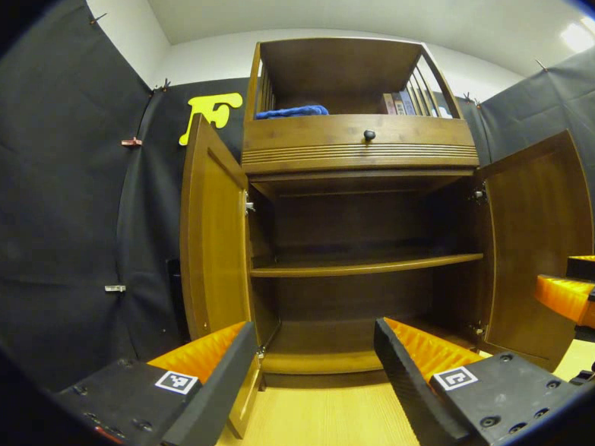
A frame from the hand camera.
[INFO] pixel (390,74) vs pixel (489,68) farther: Pixel (489,68).
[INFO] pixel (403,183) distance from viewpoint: 0.601 metres.
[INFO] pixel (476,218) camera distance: 0.466 metres.
